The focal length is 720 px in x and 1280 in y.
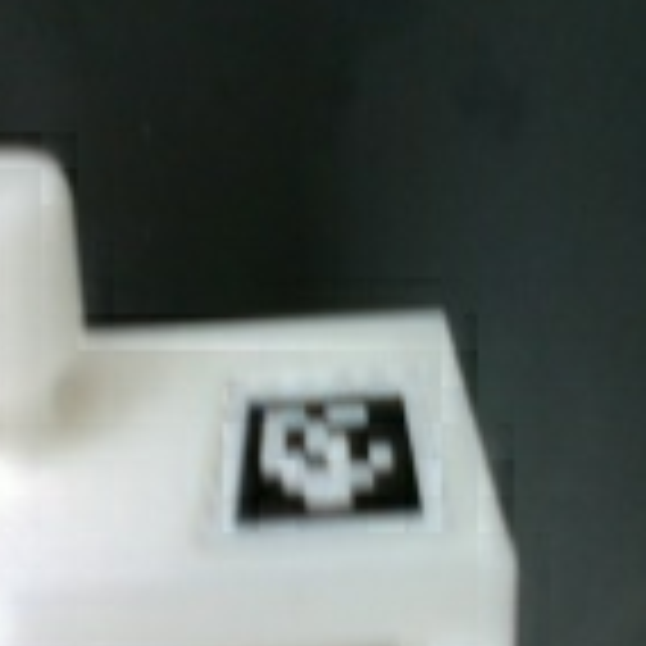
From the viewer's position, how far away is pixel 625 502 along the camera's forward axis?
0.165 meters

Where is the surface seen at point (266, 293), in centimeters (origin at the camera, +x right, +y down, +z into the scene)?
(-1.2, -0.4, 15.6)

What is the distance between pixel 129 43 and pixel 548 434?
0.102 meters

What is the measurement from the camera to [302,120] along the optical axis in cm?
14.9

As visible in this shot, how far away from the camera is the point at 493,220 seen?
15.3 centimetres

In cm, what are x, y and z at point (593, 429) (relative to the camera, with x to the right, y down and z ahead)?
(6.1, 1.4, 16.2)

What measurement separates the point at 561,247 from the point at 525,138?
0.016m

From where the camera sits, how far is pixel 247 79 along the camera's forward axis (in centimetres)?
14.8

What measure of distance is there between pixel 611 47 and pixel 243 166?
76mm

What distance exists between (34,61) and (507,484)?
0.114 meters

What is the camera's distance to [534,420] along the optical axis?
16.1 centimetres

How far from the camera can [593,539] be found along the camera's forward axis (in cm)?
16.7

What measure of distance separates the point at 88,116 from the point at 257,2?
0.121ft

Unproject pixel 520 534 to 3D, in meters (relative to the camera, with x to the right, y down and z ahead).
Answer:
(0.046, 0.028, 0.166)

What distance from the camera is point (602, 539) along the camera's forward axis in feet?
0.547

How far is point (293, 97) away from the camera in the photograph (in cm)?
14.9

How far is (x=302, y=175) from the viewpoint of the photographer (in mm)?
152

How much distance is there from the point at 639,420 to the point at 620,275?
0.020 metres
